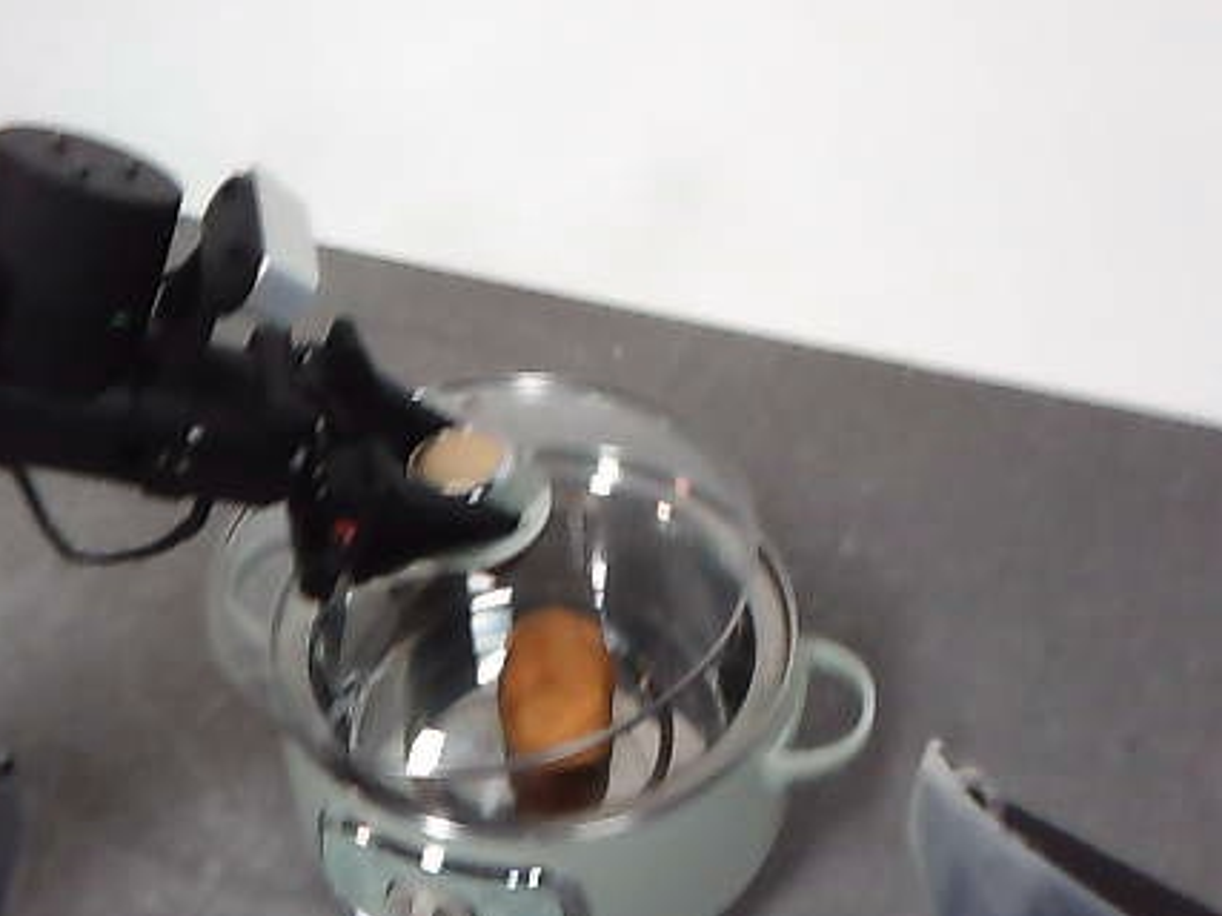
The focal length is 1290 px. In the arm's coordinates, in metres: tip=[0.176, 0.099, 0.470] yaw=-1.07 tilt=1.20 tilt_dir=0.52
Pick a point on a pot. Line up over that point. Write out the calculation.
Pot: pixel (502, 877)
Going straight down, the gripper lands: below the picture
Gap right in the picture ≈ -0.008 m
Gap up in the picture ≈ 0.206 m
Picture right, in the arm's axes = (cos(yaw), sin(yaw)) = (cos(-1.07), sin(-1.07)) = (0.480, -0.877)
Picture up, in the arm's axes = (-sin(yaw), cos(yaw)) = (0.877, 0.480)
Move = gap right × picture right + gap up × picture up = -0.008 × (0.480, -0.877) + 0.206 × (0.877, 0.480) = (0.177, 0.106) m
New position = tip + move = (0.176, 0.099) + (0.177, 0.106) = (0.353, 0.205) m
Distance to move = √(0.177² + 0.106²) = 0.206 m
Lined up before the move (within 0.02 m)? 0.206 ≥ 0.02, so no
